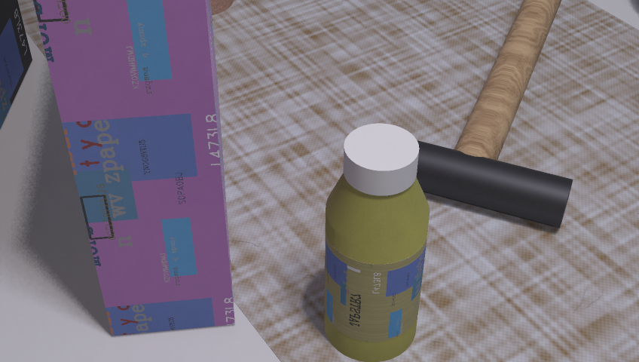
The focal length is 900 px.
<question>Which has more distance from the camera: the bottle at 375,245 or the hammer at 490,131?</question>
<answer>The hammer.</answer>
<question>What's the z-distance of the surface at 10,168 from the camera?</question>
<answer>517mm.</answer>
<question>In this picture, how far from the camera is the surface at 454,158?</question>
<answer>483mm.</answer>
